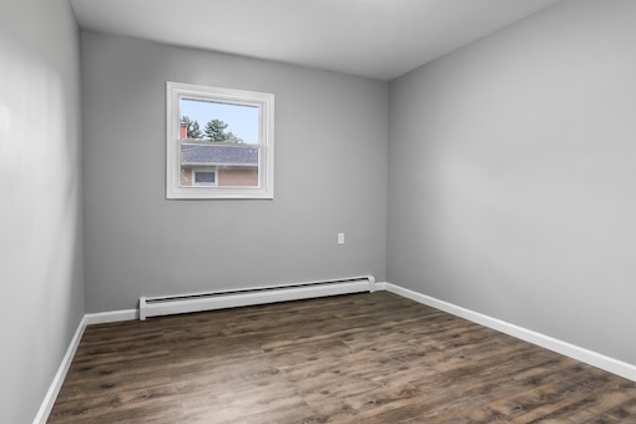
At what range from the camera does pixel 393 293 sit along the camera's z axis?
4365mm

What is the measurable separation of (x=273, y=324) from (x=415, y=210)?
1.95 meters

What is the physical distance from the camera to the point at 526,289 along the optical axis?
9.73 feet

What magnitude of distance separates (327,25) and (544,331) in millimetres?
2903

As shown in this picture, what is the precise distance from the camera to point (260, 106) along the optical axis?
3.87 metres

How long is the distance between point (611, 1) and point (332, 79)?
245 cm

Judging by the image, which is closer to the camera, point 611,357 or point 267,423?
point 267,423

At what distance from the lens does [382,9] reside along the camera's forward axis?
2798mm

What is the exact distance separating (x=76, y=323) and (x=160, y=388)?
112cm

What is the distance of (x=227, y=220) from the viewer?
3706 millimetres

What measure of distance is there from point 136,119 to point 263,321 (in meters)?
2.13

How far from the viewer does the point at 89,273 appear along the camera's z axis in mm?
3181

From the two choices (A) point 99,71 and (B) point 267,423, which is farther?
(A) point 99,71

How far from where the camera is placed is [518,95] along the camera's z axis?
300 cm

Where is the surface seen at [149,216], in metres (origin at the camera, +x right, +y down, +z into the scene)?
(-1.55, 0.04, 3.38)

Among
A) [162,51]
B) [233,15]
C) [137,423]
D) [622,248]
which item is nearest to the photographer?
[137,423]

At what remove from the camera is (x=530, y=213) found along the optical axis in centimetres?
294

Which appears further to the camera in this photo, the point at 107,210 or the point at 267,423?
the point at 107,210

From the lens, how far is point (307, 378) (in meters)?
2.28

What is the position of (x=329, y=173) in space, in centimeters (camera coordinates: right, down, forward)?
(13, -43, 420)

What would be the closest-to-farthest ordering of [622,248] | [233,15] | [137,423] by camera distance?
1. [137,423]
2. [622,248]
3. [233,15]

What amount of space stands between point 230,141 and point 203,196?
623mm

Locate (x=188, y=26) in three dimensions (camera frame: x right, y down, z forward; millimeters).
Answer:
(-1069, -1529, 3041)
